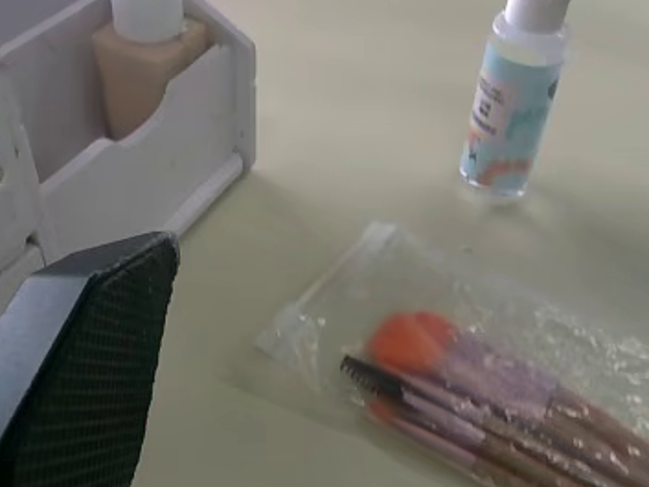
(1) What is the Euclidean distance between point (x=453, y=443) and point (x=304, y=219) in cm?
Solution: 11.3
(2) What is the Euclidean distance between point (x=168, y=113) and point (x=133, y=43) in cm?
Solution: 2.8
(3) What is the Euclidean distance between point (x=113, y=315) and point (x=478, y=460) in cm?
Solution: 17.9
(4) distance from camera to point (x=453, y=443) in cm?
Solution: 23.6
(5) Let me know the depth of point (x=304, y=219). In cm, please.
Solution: 30.6
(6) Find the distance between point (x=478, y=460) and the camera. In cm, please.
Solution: 23.3
